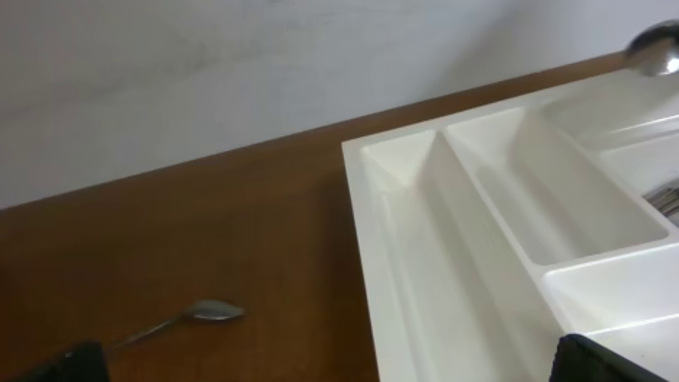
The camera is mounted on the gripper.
If the camera swivels sideways, in which direction, right or left, is the container at pixel <449, 253> lost before it is ever centred? Answer: left
With columns numbered from the left edge, is the column shift that would bring the container at pixel <449, 253> to the centre negative or positive? Answer: negative
